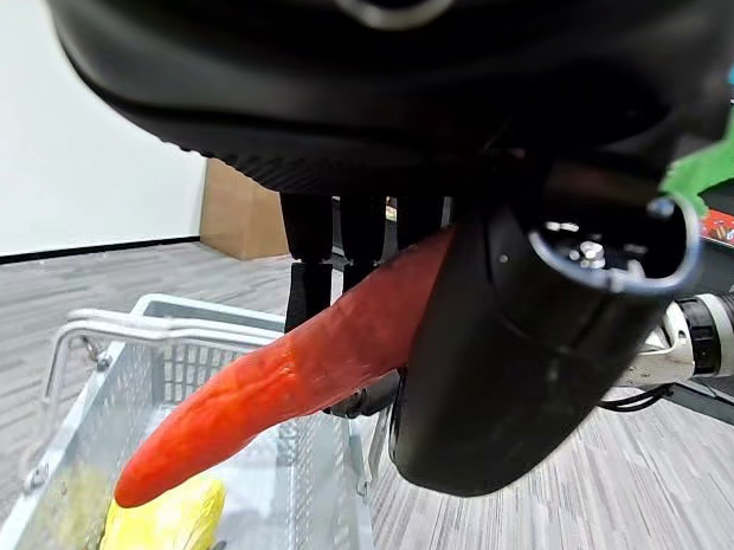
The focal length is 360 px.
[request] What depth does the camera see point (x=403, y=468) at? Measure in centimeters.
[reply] 9.2 cm.
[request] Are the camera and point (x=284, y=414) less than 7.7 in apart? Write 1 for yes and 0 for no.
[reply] 1
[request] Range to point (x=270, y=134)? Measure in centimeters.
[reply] 6.3 cm.
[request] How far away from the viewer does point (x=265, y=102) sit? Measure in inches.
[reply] 2.3 in.
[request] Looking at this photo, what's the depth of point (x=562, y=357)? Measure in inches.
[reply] 2.5 in.
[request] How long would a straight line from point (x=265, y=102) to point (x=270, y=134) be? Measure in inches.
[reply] 0.2 in.
